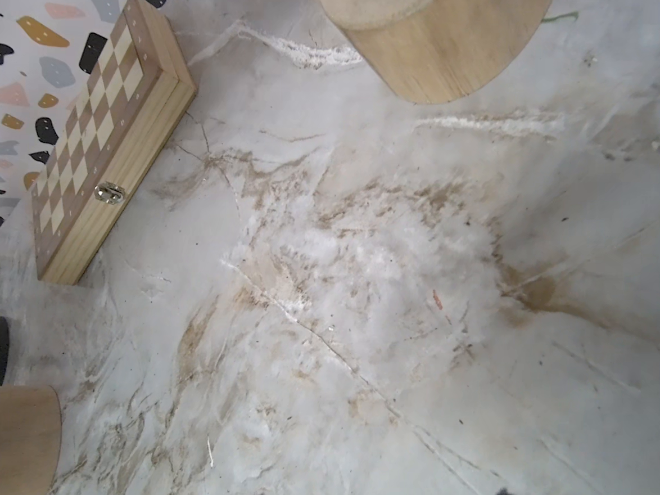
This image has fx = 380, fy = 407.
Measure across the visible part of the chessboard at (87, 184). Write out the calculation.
Actual span: about 25.3 cm
Edge pixels: (39, 277), (170, 29)
Span in the image = sqrt((170 - 39)^2 + (277 - 29)^2) = 280 px
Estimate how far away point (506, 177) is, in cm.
16.0
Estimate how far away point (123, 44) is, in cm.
33.1
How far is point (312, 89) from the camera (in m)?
0.234
